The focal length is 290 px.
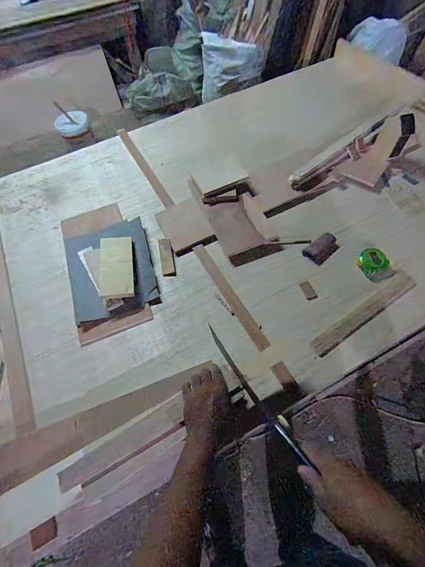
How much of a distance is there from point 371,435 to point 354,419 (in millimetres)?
30

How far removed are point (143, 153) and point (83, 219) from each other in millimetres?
365

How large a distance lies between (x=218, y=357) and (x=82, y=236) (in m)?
0.57

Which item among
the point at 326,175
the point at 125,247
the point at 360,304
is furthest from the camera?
the point at 326,175

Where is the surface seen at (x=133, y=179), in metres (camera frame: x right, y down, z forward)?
(-0.288, -0.381, 1.046)

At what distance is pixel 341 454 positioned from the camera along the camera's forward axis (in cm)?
39.3

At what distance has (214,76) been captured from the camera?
1.78 metres

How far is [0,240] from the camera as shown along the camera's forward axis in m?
0.91

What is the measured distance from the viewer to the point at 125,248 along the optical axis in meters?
0.81

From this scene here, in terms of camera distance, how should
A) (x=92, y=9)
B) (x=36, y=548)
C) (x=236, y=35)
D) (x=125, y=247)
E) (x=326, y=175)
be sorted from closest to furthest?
1. (x=36, y=548)
2. (x=125, y=247)
3. (x=326, y=175)
4. (x=236, y=35)
5. (x=92, y=9)

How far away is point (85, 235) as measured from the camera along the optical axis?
0.90 meters

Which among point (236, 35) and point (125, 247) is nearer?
point (125, 247)

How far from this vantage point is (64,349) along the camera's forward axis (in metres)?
0.72

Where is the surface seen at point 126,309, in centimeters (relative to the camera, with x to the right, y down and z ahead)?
(-22.9, 6.9, 76.1)

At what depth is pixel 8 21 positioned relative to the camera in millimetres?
1821

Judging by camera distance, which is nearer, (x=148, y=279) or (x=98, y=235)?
(x=148, y=279)

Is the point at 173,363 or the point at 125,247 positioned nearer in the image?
the point at 173,363

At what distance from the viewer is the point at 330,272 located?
2.546 ft

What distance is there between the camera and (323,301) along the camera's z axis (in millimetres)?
750

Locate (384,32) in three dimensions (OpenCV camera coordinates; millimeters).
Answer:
(893, -1305, 1488)

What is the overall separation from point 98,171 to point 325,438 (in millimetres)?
1106

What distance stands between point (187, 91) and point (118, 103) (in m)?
0.82

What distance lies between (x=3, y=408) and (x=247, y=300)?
2.065 ft
